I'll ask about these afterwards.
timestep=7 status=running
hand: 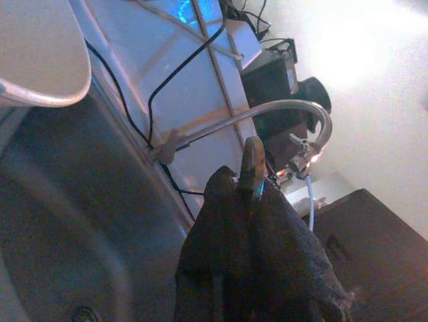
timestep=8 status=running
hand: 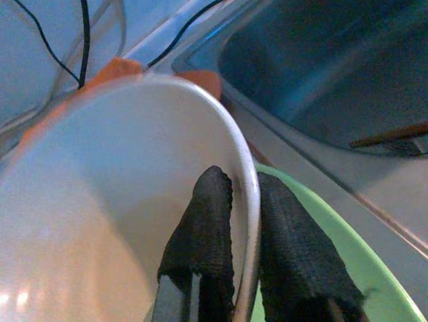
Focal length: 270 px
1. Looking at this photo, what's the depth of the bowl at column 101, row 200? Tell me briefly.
16.4 cm, roughly.
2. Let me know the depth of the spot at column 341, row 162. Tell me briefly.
It's about 16.2 cm away.
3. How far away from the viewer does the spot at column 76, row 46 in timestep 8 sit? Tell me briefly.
It's roughly 37.5 cm from the lens.
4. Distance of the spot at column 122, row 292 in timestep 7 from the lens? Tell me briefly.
54.9 cm, roughly.
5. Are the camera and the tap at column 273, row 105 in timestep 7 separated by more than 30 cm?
Yes
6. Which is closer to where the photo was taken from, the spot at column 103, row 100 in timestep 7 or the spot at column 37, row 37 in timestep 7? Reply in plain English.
The spot at column 37, row 37 in timestep 7, by the look of it.
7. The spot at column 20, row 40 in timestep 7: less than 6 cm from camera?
No
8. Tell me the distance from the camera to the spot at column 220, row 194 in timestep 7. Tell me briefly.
7.4 cm.
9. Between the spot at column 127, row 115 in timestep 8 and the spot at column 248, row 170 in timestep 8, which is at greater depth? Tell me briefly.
Probably the spot at column 127, row 115 in timestep 8.
